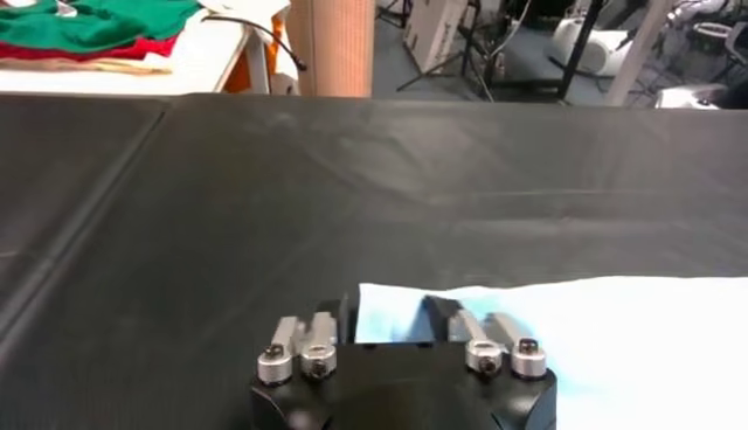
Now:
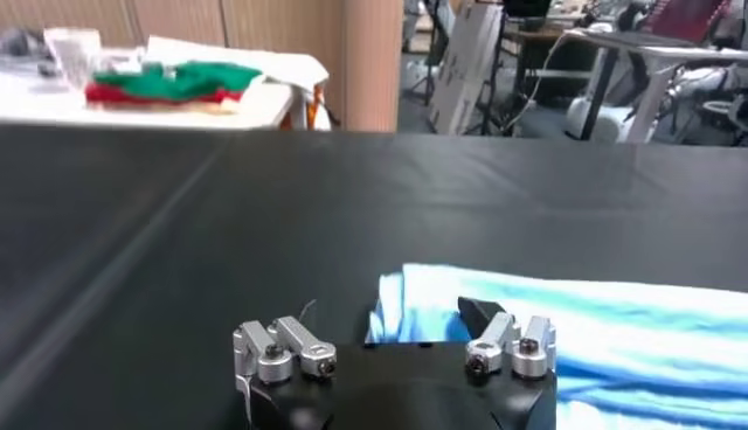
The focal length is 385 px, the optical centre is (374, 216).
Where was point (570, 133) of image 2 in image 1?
[555, 60]
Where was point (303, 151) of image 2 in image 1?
[257, 132]
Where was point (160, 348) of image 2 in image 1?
out of view
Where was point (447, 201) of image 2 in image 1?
[448, 212]
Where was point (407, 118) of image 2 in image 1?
[382, 43]
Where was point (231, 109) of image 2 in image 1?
[160, 66]
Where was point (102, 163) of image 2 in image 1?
out of view
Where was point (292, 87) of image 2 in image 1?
[244, 24]
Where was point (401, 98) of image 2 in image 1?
[376, 20]
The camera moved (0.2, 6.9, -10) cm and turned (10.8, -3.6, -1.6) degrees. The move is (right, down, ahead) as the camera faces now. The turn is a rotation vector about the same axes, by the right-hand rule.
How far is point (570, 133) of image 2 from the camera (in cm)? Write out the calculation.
In image 1: (555, 60)
Lens distortion: small
Without the rotation = (555, 60) rotated by (-10.8, 3.6, 1.6) degrees = (578, 141)
Disparity in x = 578 - 570 = 8 px, too small to triangulate
Estimated depth ~ 293.1 cm
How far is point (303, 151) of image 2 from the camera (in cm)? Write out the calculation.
In image 1: (257, 132)
Lens distortion: small
Without the rotation = (257, 132) rotated by (-10.8, 3.6, 1.6) degrees = (287, 204)
Disparity in y = 204 - 151 = 53 px
Pixels from centre = 204 - 216 = -12 px
Depth = (focal length * move down - pixels from centre * move ahead) / disparity = (385 * 6.9 - (-12) * (-10)) / 53 = (2656.5 - 120) / 53 = 2536.5 / 53 = 47.9 cm
